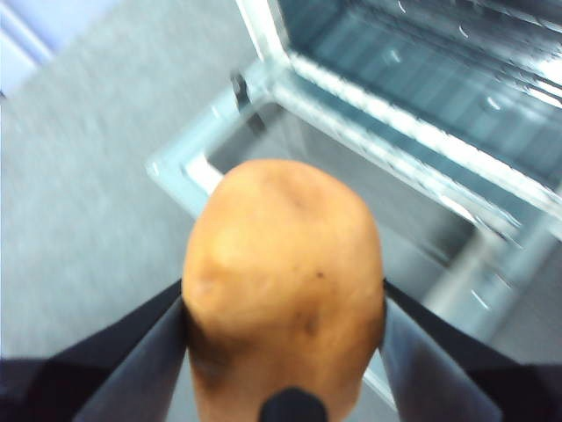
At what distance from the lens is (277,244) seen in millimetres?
95

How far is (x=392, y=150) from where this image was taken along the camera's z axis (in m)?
0.308

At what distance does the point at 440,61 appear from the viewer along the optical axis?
0.352 metres

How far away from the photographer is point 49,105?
19.32 inches

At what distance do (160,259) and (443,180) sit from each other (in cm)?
25.2

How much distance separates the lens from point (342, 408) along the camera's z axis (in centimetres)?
10.6

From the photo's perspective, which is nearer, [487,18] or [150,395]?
[150,395]

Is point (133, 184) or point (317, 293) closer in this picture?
point (317, 293)

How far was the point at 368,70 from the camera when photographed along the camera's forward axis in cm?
36.7

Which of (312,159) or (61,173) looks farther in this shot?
(61,173)

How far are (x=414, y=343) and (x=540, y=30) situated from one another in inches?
12.38

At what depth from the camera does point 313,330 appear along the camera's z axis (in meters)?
0.095

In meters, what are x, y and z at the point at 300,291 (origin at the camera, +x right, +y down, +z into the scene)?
(0.003, 0.019, 0.093)

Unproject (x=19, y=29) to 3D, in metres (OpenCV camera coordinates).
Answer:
(-0.687, -0.462, 1.009)

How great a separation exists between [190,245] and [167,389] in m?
0.039

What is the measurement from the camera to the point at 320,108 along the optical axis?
342 mm

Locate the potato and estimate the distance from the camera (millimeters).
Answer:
(285, 282), 93 millimeters
